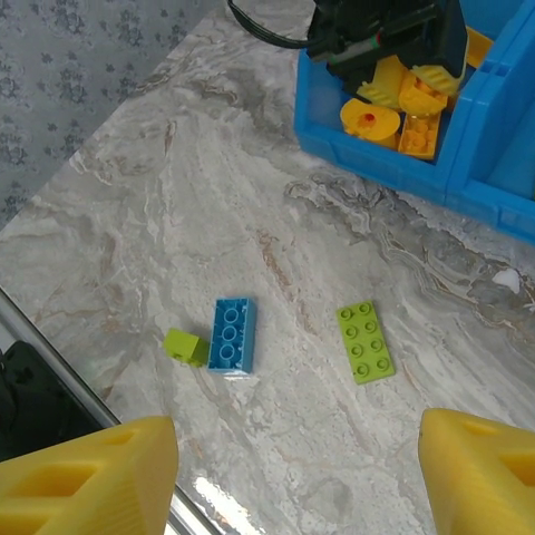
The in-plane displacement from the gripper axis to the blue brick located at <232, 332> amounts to 53 millimeters to the left and 142 millimeters down.
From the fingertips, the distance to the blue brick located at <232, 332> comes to 293 millimeters.
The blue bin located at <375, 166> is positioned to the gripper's right.
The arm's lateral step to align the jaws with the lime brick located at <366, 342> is 59 millimeters to the right.
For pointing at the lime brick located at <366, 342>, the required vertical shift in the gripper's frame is down.
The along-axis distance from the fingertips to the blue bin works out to 311 millimeters.
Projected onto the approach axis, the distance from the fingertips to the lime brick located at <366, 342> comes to 221 millimeters.
